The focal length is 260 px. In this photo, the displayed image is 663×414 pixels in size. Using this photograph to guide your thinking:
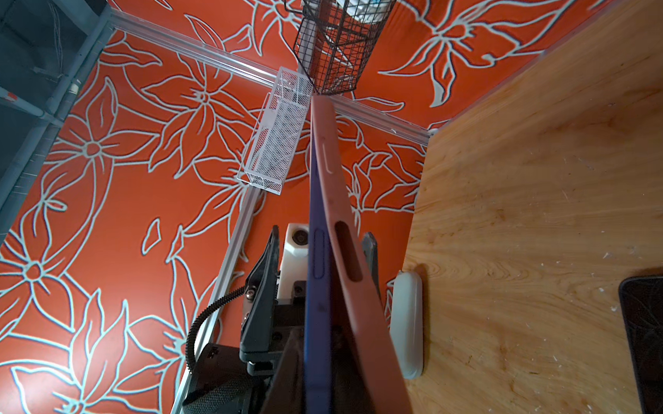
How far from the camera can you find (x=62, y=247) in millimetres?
595

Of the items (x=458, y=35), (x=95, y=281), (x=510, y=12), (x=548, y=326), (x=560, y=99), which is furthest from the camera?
(x=95, y=281)

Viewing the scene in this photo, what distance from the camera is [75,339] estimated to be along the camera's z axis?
583 mm

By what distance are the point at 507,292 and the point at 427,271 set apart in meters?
0.207

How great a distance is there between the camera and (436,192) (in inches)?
24.61

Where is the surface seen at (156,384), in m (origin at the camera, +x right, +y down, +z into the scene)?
(-0.412, 0.387, 0.607)

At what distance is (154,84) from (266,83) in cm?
30.6

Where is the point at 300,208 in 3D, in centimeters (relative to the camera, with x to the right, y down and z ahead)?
(-8.9, 0.3, 71.9)

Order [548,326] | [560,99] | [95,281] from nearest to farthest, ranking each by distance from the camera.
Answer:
1. [548,326]
2. [560,99]
3. [95,281]

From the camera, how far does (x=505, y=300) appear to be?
369 millimetres

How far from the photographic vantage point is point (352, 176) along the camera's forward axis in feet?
2.481

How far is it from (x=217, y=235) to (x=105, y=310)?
0.295 m

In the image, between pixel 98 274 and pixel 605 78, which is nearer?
pixel 605 78

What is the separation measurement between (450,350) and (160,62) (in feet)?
3.060

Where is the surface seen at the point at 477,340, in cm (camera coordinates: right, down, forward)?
(20.9, 17.9, 39.7)

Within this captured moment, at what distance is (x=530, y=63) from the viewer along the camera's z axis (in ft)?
1.520

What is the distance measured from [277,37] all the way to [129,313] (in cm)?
70.7

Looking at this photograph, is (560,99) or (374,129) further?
(374,129)

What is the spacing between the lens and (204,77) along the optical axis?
70.8cm

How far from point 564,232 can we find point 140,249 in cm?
81.0

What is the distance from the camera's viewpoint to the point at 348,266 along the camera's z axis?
0.235 ft

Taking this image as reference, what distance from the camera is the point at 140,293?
61.8 centimetres
